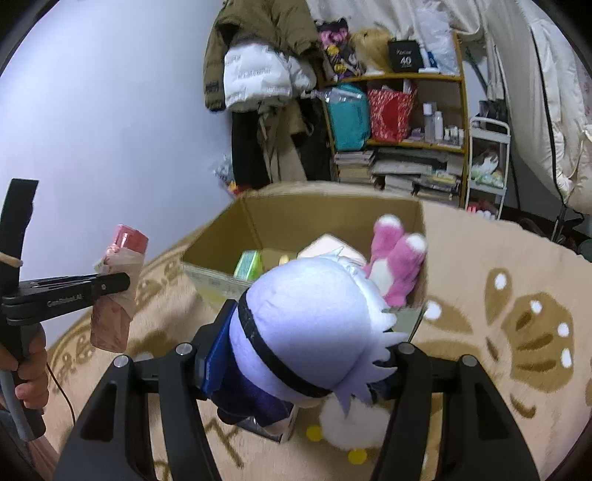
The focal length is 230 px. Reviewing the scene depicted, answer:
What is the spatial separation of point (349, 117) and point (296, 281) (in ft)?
3.450

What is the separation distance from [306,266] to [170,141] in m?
1.279

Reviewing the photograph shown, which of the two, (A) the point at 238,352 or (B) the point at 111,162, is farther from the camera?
(B) the point at 111,162

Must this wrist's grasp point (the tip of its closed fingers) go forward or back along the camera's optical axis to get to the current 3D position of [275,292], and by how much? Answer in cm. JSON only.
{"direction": "back", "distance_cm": 4.1}

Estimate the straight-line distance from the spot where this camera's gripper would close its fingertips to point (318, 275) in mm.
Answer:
44

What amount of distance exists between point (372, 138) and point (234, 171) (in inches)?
29.61

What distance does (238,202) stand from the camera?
320mm

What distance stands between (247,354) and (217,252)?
0.235 metres

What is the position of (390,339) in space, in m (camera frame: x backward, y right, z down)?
(-0.080, 0.039, 0.038)

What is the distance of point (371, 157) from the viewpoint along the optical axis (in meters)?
1.034

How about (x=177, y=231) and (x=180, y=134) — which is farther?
(x=177, y=231)

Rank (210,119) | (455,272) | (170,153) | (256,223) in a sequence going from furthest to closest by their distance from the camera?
1. (210,119)
2. (170,153)
3. (256,223)
4. (455,272)

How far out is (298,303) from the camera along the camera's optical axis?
84mm

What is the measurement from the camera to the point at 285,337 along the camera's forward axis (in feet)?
0.253

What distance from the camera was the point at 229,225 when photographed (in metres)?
0.311

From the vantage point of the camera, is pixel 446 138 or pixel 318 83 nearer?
pixel 446 138

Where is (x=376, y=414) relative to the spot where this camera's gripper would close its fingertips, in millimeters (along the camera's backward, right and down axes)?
(-12, 67, 104)

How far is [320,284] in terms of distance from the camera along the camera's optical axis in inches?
3.53

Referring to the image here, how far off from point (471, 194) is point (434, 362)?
1.085 meters

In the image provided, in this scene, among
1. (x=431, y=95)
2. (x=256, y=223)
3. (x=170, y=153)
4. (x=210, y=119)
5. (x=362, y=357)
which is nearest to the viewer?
(x=362, y=357)

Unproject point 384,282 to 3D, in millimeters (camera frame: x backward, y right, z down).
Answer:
(-196, 83, 34)

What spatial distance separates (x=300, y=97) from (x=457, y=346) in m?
1.171

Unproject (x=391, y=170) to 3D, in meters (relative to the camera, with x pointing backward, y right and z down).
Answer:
(-1.014, 0.478, -0.368)

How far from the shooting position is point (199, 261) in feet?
0.873

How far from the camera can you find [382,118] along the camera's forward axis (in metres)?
0.873

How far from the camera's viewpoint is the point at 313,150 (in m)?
1.192

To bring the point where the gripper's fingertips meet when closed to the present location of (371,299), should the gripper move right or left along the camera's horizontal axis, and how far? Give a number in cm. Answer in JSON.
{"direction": "right", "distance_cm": 3.1}
